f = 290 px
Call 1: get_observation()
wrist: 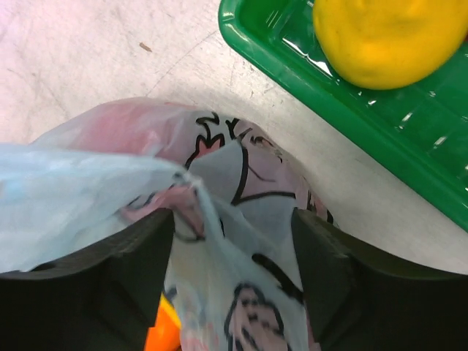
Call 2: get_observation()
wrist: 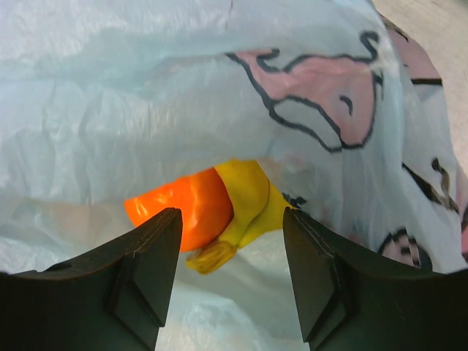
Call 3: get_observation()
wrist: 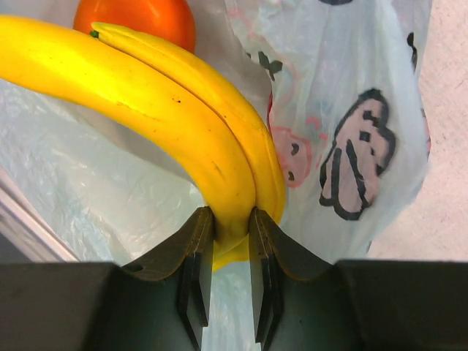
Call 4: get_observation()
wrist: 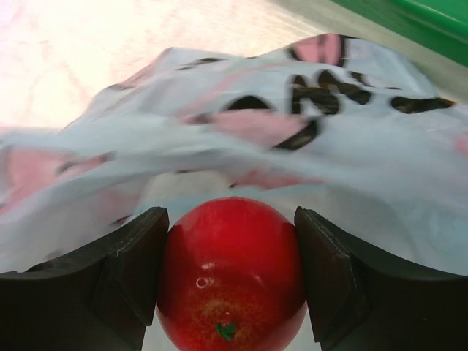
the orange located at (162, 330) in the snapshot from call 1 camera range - 21.9 centimeters
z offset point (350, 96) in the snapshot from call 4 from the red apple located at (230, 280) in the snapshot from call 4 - 8.8 centimeters
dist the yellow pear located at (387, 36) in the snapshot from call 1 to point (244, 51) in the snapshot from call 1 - 6.8 centimeters
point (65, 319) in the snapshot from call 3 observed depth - 2.9 centimeters
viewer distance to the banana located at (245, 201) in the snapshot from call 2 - 17.4 centimeters
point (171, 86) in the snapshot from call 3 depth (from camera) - 11.7 centimeters
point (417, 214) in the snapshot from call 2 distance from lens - 9.8 centimeters
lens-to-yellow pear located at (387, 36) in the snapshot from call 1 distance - 12.8 centimeters
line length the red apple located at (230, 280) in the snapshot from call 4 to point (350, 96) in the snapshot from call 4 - 14.7 centimeters
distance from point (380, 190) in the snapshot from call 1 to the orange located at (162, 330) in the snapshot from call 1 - 19.3 centimeters
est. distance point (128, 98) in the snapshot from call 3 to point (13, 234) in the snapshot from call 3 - 29.3 centimeters
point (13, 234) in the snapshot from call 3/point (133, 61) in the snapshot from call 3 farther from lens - point (13, 234) in the snapshot from call 3
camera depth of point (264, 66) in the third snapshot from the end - 12.7 centimeters
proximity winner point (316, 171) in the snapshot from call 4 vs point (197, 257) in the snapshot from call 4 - point (197, 257) in the snapshot from call 4
